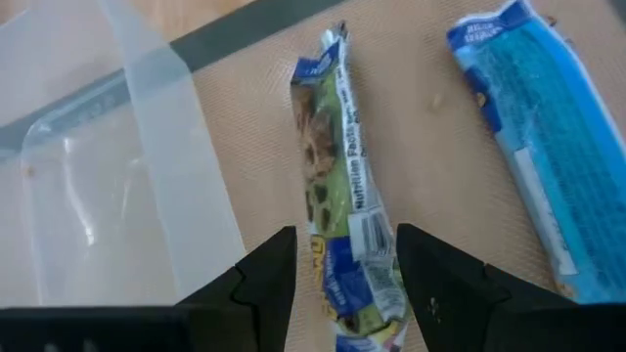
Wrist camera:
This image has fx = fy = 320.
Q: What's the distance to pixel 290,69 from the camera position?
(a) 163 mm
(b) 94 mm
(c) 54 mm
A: a
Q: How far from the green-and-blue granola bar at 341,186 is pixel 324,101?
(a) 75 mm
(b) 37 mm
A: b
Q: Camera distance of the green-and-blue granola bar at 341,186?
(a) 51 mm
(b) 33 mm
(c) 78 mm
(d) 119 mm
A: d
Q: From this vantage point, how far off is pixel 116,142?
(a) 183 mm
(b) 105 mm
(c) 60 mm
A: a
